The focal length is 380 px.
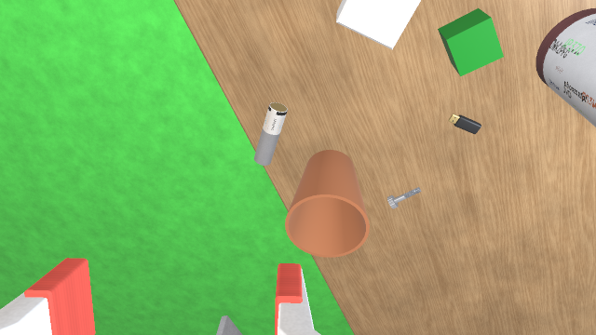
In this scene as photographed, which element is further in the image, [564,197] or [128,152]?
[128,152]

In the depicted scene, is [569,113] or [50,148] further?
[50,148]

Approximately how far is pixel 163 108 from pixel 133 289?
113.7cm

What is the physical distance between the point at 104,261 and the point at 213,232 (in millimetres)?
647

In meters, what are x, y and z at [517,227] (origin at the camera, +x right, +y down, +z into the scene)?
(0.246, 0.067, 0.428)

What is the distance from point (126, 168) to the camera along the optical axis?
158.2 cm

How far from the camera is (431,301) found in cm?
51.2

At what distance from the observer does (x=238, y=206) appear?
1.631 meters

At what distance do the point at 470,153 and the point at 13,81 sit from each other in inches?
63.87

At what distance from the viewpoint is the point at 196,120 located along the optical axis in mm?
1419

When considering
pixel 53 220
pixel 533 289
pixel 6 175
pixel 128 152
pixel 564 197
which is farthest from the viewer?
pixel 53 220

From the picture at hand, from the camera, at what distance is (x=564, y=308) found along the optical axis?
49.3 cm

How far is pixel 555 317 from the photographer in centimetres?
50.4

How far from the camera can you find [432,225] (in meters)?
0.439

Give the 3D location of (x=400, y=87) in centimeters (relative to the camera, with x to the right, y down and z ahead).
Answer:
(9.5, -7.4, 35.3)

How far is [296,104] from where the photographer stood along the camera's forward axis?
373 mm

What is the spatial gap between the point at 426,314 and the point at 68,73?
4.630ft

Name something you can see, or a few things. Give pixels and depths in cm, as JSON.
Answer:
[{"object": "cup", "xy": [328, 216], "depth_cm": 39.2}, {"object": "battery", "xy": [270, 133], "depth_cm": 37.3}, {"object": "plug", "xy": [465, 123], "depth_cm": 35.8}, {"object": "bolt", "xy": [401, 197], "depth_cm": 41.0}, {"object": "block", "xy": [471, 42], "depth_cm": 29.3}]
